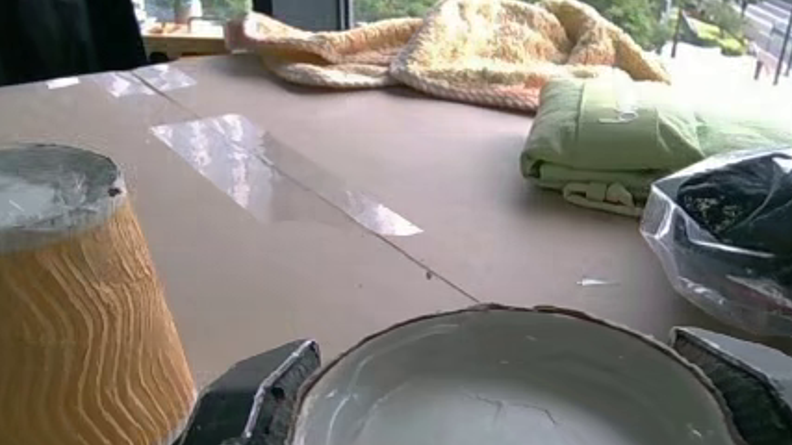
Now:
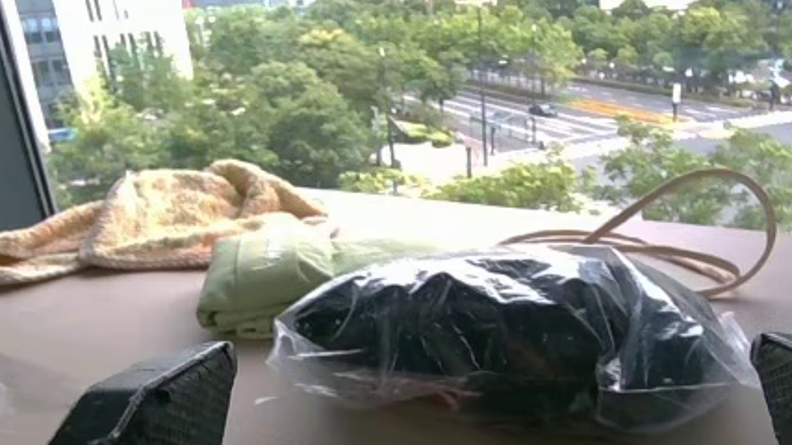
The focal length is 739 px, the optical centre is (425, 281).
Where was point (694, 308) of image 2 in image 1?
out of view
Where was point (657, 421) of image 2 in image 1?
out of view
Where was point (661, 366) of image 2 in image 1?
out of view
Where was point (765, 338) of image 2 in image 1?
on the gripper
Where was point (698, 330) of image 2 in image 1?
out of view
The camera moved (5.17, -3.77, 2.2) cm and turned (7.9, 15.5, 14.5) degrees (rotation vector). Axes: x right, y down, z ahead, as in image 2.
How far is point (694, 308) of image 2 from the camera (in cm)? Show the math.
Same point in image 1: out of view, so can't triangulate
Depth ~ 32.0 cm
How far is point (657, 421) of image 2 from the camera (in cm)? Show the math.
Same point in image 1: out of view, so can't triangulate
Depth ~ 29.7 cm
